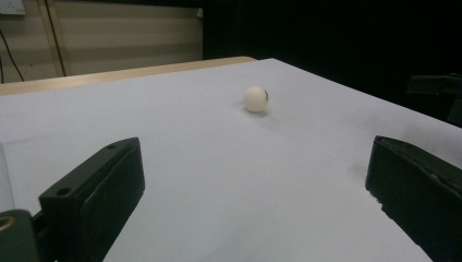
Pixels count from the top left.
What's the minimum gripper opening that fits around the ping-pong ball at pixel 255,95? In cm, please. No need to be exact. Say it as you would aloud.
three centimetres
